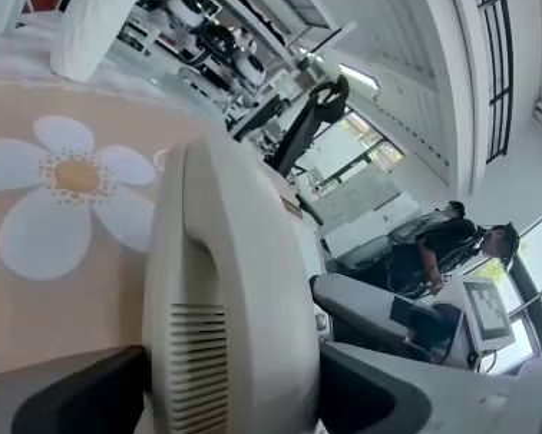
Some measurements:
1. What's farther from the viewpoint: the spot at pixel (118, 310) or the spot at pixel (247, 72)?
the spot at pixel (247, 72)
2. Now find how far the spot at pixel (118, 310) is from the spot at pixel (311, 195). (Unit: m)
4.71 m
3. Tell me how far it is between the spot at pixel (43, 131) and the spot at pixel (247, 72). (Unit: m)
1.66 m
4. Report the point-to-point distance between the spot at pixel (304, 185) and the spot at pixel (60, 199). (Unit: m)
4.89 m
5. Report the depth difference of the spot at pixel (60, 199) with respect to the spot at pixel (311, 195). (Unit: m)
-4.58 m
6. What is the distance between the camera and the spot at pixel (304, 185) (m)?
4.87 m
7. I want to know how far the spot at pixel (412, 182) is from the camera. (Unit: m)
3.58 m
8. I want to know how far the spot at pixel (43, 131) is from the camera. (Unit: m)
0.13 m
